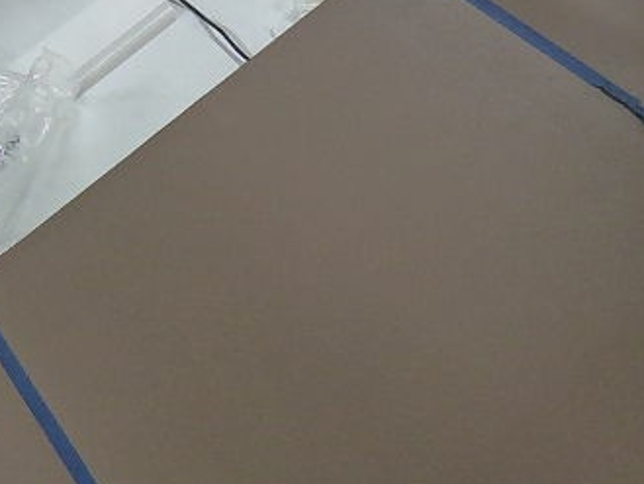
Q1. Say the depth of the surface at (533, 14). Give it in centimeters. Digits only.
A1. 62.6

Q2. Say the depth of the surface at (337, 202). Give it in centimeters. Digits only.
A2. 59.0

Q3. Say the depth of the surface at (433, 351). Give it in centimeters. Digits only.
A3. 52.9

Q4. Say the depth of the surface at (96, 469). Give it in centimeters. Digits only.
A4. 54.1

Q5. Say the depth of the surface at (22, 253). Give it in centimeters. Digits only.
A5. 62.6

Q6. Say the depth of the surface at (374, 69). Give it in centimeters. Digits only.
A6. 63.3

